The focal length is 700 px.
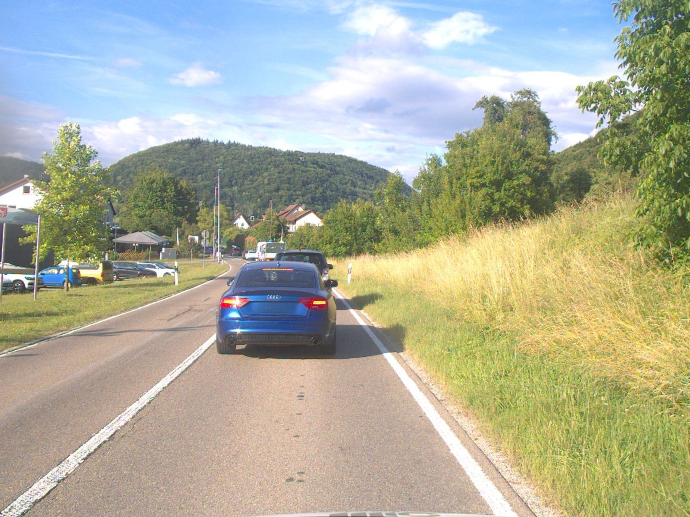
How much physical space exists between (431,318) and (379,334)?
1170mm

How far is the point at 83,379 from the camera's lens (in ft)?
27.1

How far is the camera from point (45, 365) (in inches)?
366

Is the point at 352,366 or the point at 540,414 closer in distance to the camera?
the point at 540,414

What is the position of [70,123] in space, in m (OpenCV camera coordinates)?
(-13.65, -6.40, 34.66)

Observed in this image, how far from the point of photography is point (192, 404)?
7076 mm

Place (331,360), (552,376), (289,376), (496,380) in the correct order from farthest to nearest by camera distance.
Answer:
1. (331,360)
2. (289,376)
3. (496,380)
4. (552,376)

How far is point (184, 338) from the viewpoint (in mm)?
12615

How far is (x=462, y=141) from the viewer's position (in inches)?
1790

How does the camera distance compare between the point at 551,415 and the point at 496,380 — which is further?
the point at 496,380

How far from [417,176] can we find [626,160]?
3394 centimetres

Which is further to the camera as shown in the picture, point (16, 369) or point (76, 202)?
point (76, 202)

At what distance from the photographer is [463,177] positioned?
40.8 meters

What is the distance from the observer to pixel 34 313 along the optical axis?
67.8 feet

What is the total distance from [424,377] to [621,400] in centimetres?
298

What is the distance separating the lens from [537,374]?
7.76 metres

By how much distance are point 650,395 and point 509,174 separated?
3601 centimetres

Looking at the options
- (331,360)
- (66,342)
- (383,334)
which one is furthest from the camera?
(383,334)

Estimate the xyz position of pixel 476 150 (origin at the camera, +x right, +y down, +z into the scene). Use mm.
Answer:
(8087, -6345, 42665)

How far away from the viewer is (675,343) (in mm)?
6723

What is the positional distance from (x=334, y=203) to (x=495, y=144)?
34773 millimetres

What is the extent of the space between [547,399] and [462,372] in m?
1.99

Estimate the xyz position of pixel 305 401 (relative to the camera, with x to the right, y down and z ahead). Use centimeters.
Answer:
(-42, 145, 742)
